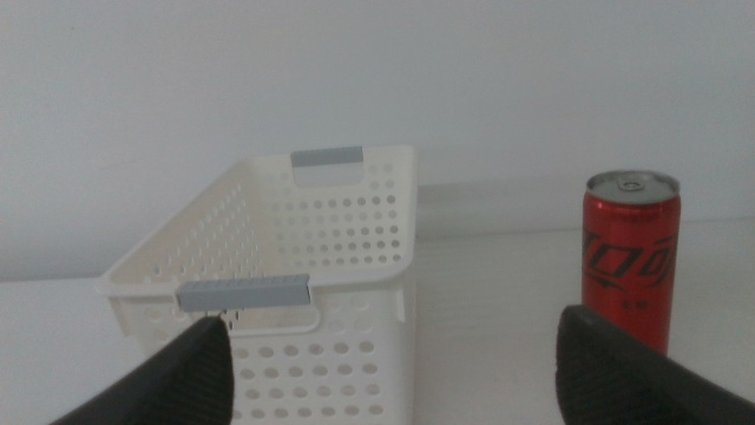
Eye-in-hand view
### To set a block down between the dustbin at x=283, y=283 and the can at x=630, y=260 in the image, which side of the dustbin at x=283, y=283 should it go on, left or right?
right

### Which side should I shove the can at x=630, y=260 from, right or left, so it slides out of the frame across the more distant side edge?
right

